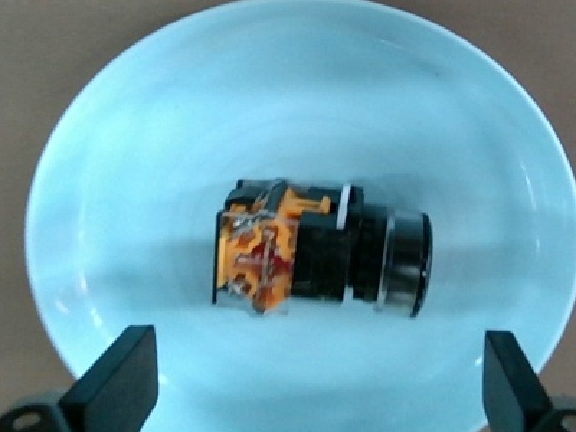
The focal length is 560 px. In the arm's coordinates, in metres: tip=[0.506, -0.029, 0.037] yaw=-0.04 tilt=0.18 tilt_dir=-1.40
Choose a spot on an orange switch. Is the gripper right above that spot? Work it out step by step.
Orange switch: at (316, 259)
Going straight down, the gripper lands at: (326, 306)
Gap right in the image ≈ -0.003 m
Gap up in the image ≈ 0.018 m
Image right, in the arm's axes = (cos(yaw), sin(yaw)) = (cos(-0.04), sin(-0.04)) = (0.999, -0.040)
Image up, in the arm's axes = (-sin(yaw), cos(yaw)) = (0.040, 0.999)
Move = gap right × image right + gap up × image up = -0.003 × (0.999, -0.040) + 0.018 × (0.040, 0.999) = (-0.002, 0.018) m
Goal = tip + move = (0.506, -0.029) + (-0.002, 0.018) = (0.504, -0.011) m
Length of the move = √((-0.002)² + 0.018²) = 0.018 m
Lined up (within 0.02 m)? 0.018 < 0.02, so yes
